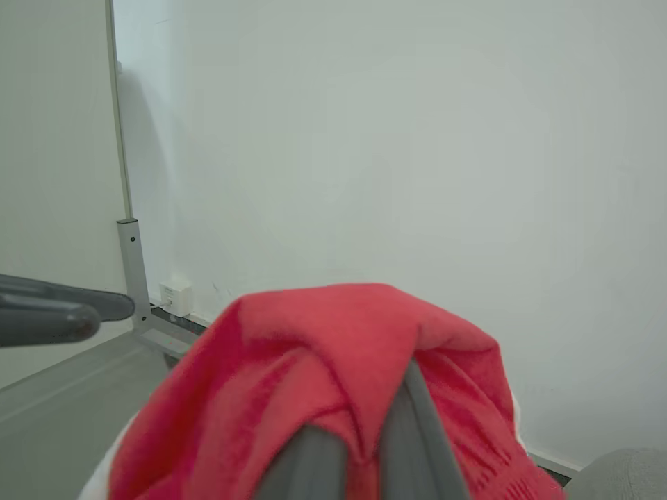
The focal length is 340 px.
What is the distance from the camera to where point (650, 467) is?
287mm

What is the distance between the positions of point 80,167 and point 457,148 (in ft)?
2.517

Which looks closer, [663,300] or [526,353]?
[663,300]

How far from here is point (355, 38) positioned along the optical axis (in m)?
0.622

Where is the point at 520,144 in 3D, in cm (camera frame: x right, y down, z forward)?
(29.2, -16.8, 51.3)

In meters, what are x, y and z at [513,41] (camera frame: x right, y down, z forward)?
(0.266, -0.312, 0.491)

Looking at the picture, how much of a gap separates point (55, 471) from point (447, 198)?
0.911 m

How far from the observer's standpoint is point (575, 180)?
0.480m

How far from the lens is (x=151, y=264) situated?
112.5cm

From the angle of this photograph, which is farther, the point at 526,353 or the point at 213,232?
the point at 213,232

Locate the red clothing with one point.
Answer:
(301, 361)

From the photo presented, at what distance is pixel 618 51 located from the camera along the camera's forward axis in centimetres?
42.4

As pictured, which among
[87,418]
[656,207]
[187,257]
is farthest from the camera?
[187,257]

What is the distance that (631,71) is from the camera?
419 millimetres

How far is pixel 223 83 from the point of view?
808 mm

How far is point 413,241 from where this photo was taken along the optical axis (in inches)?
25.32

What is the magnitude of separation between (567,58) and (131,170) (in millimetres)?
1100

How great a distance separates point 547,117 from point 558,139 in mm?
39
